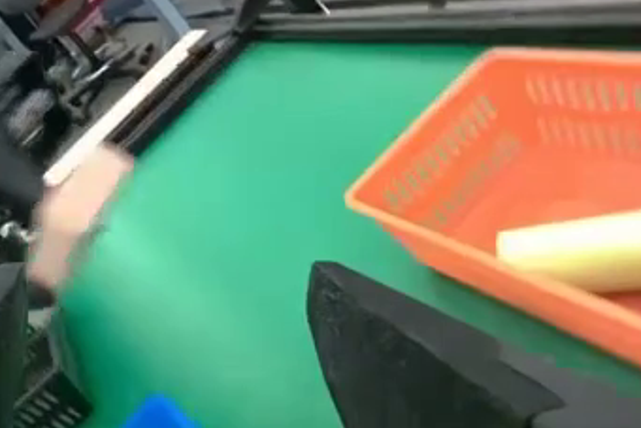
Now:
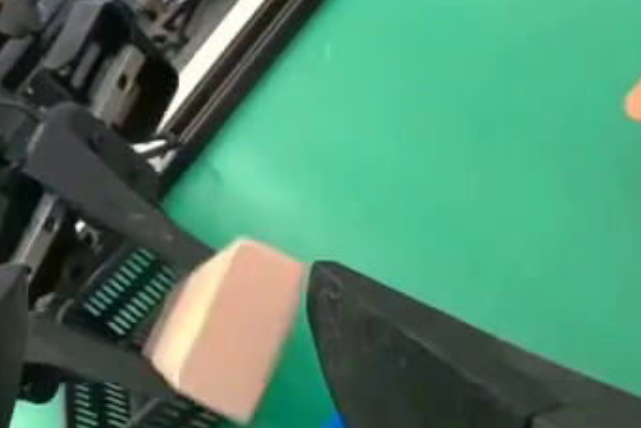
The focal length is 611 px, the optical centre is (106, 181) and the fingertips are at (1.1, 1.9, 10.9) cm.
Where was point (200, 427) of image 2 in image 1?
[67, 421]
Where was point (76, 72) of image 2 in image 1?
out of view
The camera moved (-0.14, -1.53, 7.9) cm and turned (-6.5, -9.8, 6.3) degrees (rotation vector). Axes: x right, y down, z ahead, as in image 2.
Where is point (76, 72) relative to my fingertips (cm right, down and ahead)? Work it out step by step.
Match in image 1: out of view, so can't triangulate
Estimated depth ≈ 24.4 cm
Right of the camera = (x - centre x) · depth / focal length = (76 - 106) · 24.4 / 611 = -1.2 cm
Down from the camera = (y - centre y) · depth / focal length = (72 - 181) · 24.4 / 611 = -4.4 cm
From the fingertips = (right, down, depth) - fingertips = (-1.2, -4.4, 24.4) - (1.1, 1.9, 10.9) = (-2.3, -6.3, 13.5) cm
Is that point where the fingertips would close? no
